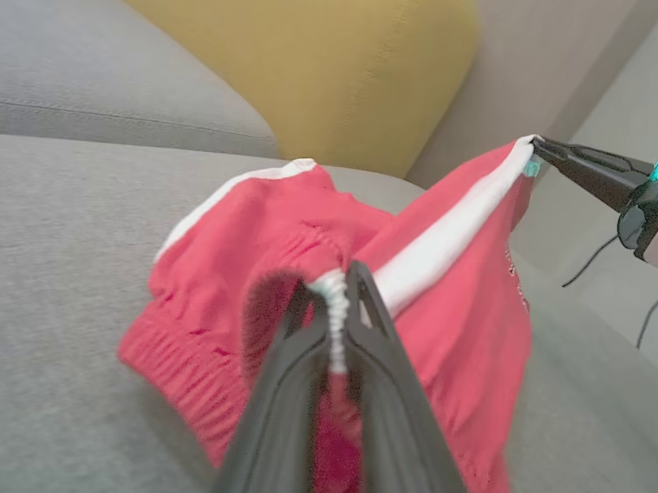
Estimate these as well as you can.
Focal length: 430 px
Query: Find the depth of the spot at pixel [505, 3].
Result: Around 78.0 centimeters.
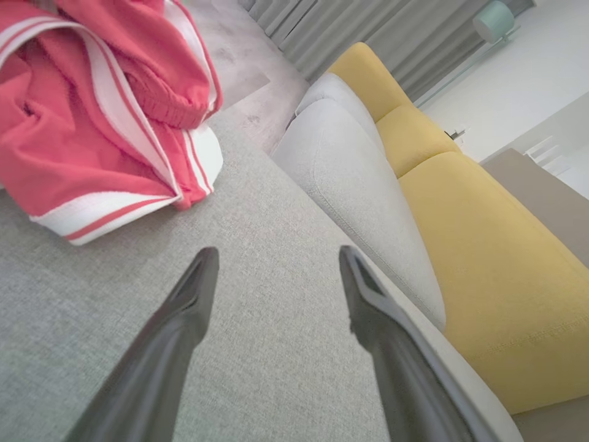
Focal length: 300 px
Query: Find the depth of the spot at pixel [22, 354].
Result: Around 11.0 centimeters.
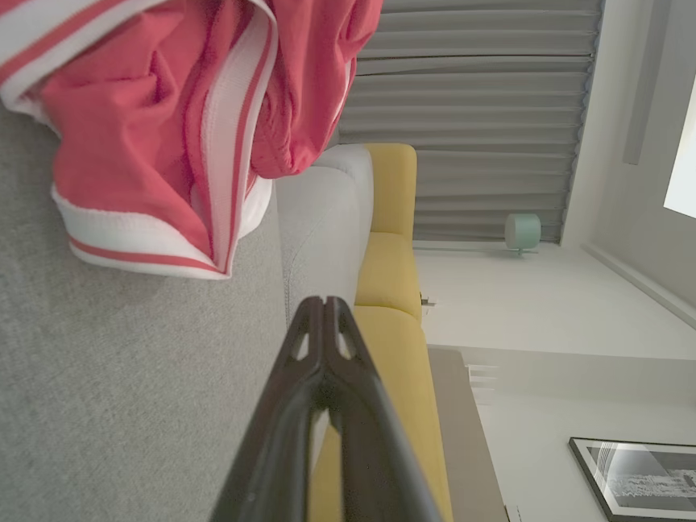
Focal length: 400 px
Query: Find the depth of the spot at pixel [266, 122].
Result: Around 18.5 centimeters.
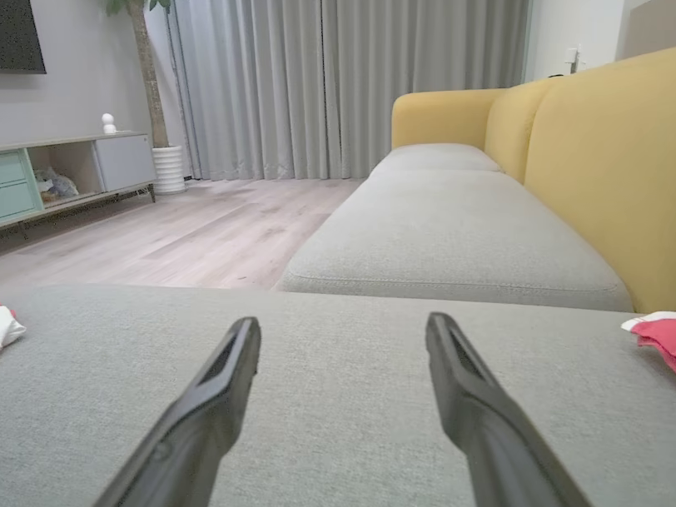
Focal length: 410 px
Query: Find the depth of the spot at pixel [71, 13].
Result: Around 276.7 centimeters.
